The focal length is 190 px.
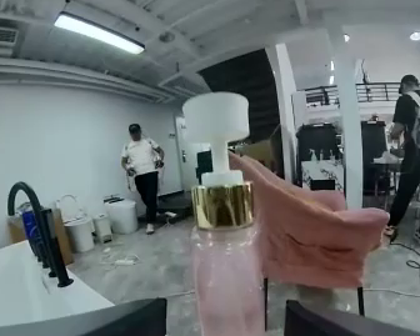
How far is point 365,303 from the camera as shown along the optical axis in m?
0.683

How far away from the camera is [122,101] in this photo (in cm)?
376.2

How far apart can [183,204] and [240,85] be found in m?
2.599

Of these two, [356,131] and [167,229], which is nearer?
[356,131]

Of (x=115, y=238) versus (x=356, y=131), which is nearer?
(x=356, y=131)

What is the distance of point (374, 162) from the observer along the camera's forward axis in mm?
1961

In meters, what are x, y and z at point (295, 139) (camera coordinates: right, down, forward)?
(1.396, -0.514, 2.991)

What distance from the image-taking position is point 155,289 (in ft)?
3.975

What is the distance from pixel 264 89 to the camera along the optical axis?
11.924 feet

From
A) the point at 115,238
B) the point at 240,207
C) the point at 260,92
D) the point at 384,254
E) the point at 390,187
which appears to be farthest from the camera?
the point at 260,92

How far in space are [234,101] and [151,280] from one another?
163.2 cm

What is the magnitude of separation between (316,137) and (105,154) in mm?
3447

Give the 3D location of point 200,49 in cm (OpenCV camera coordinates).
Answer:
(-18.2, -208.4, 319.0)

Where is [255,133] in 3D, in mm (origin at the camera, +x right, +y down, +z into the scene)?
(1001, -797, 4197)

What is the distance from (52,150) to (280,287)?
11.245ft

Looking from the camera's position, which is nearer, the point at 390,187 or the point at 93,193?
the point at 390,187

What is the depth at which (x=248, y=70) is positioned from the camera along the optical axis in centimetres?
343.7

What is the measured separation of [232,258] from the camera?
9.0 centimetres

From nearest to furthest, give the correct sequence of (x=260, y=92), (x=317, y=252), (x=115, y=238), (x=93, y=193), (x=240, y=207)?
(x=240, y=207) < (x=317, y=252) < (x=115, y=238) < (x=93, y=193) < (x=260, y=92)

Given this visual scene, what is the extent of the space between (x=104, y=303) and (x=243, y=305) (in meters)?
0.358

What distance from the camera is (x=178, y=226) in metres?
2.826

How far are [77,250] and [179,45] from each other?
127.33 inches

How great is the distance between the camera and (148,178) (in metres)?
2.969
